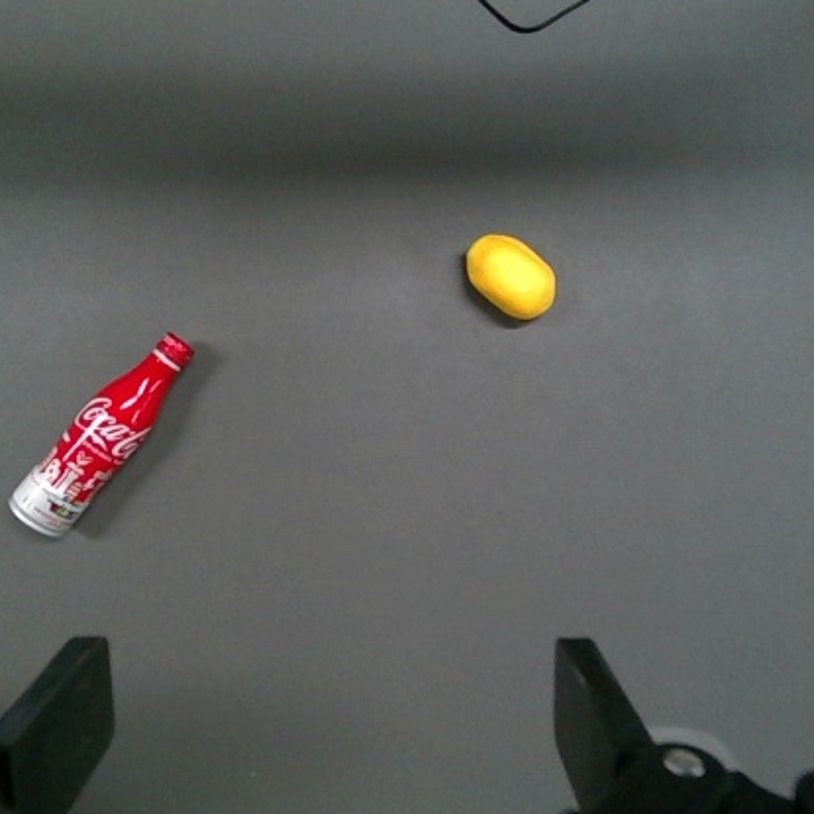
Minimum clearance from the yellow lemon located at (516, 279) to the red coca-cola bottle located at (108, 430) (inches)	9.1
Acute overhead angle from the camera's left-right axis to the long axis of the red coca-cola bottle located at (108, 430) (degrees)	49
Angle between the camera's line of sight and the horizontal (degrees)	85
